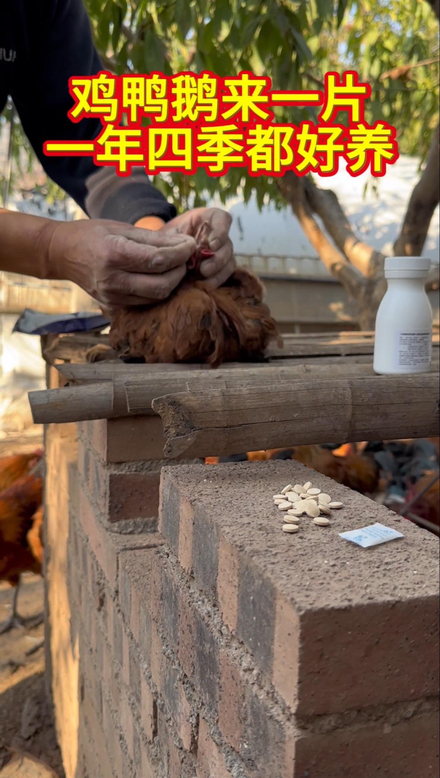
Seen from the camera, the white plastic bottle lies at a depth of one hundred centimetres.
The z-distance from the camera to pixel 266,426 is seventy-eight centimetres.
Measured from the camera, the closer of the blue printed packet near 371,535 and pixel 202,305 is the blue printed packet near 371,535.
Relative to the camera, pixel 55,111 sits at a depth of one hundred thirty-three centimetres.
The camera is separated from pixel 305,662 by fifty-nine centimetres.
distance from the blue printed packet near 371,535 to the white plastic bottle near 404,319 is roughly forty centimetres
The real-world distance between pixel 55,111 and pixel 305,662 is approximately ninety-eight centimetres.
